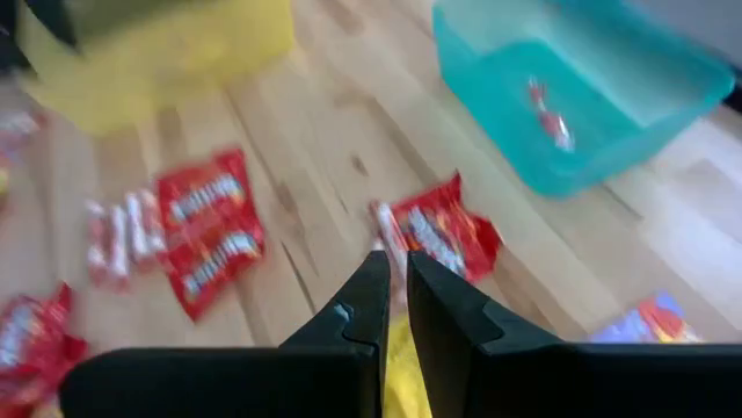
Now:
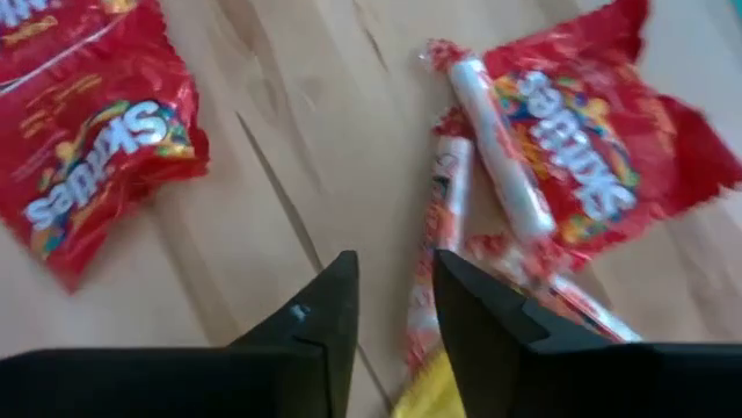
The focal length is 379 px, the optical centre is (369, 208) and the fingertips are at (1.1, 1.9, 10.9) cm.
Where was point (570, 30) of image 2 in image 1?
[432, 190]
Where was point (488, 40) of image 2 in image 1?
[394, 197]
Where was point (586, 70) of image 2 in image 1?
[438, 206]
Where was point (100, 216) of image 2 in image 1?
[217, 283]
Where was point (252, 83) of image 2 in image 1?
[288, 227]
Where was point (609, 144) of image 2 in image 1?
[449, 239]
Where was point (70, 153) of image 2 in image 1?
[208, 256]
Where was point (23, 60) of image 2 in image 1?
[196, 223]
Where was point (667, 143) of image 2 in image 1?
[474, 235]
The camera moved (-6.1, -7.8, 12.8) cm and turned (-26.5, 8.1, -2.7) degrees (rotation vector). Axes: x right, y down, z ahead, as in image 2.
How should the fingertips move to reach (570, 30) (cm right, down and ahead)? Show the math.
Same point in image 1: (432, 190)
Lens distortion: small
Without the rotation = (432, 190) rotated by (26.5, -8.1, 2.7) degrees = (387, 0)
Shift in x = 387 - 570 = -183 px
Pixels from centre = 387 - 369 = 18 px
Depth = (focal length * move right - pixels from centre * move ahead) / shift = (379 * (-6.1) - 18 * 12.8) / (-183) = (-2311.9 - 230.4) / (-183) = -2542.3 / (-183) = 13.9 cm
Right of the camera = (x - centre x) * depth / focal length = (570 - 369) * 13.9 / 379 = 7.4 cm
Down from the camera = (y - centre y) * depth / focal length = (30 - 208) * 13.9 / 379 = -6.5 cm
Offset = (right, down, depth) - fingertips = (7.4, -6.5, 13.9) - (1.1, 1.9, 10.9) = (6.3, -8.4, 3.0) cm
Would the fingertips close on that exact spot? no
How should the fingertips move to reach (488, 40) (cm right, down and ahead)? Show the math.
Same point in image 1: (394, 197)
Lens distortion: small
Without the rotation = (394, 197) rotated by (26.5, -8.1, 2.7) degrees = (344, 5)
Shift in x = 344 - 488 = -144 px
Pixels from centre = 344 - 369 = -25 px
Depth = (focal length * move right - pixels from centre * move ahead) / shift = (379 * (-6.1) - (-25) * 12.8) / (-144) = (-2311.9 - (-320)) / (-144) = -1991.9 / (-144) = 13.8 cm
Right of the camera = (x - centre x) * depth / focal length = (488 - 369) * 13.8 / 379 = 4.3 cm
Down from the camera = (y - centre y) * depth / focal length = (40 - 208) * 13.8 / 379 = -6.1 cm
Offset = (right, down, depth) - fingertips = (4.3, -6.1, 13.8) - (1.1, 1.9, 10.9) = (3.2, -8.0, 2.9) cm
Would the fingertips close on that exact spot? no
